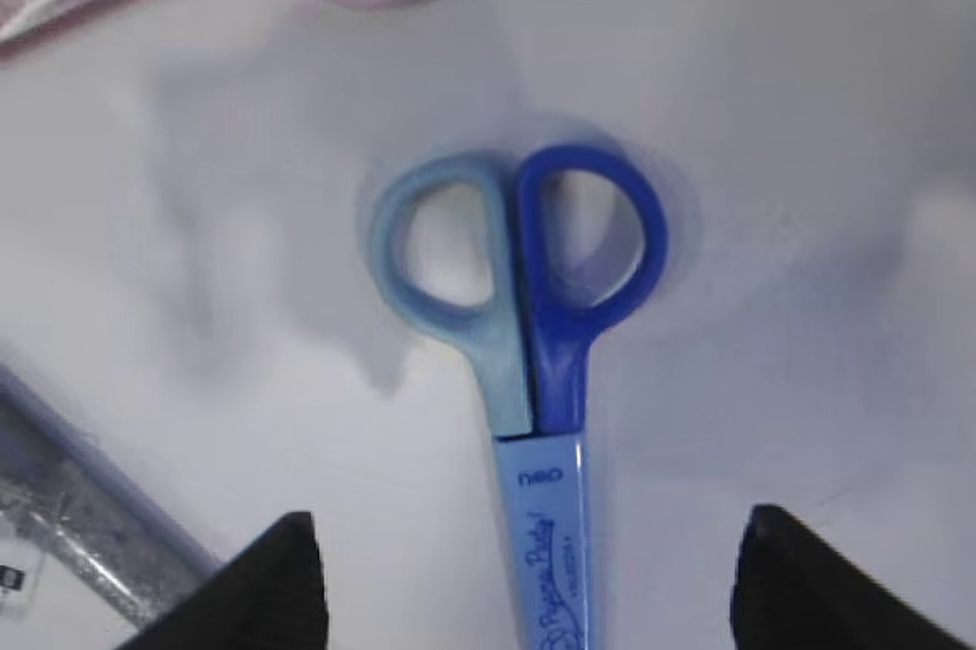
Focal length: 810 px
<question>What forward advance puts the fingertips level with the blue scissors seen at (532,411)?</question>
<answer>The blue scissors seen at (532,411): 1.5 in.</answer>
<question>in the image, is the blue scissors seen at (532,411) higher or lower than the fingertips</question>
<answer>In the image, the blue scissors seen at (532,411) appears higher than the fingertips.</answer>
